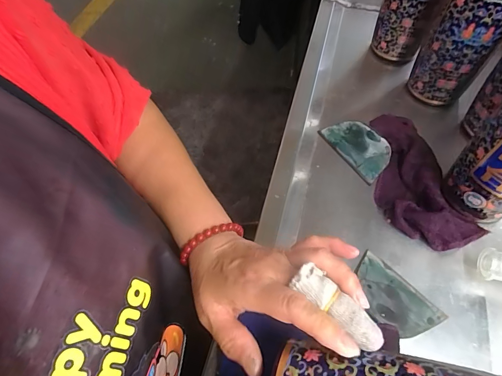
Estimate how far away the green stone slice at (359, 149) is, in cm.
43.2
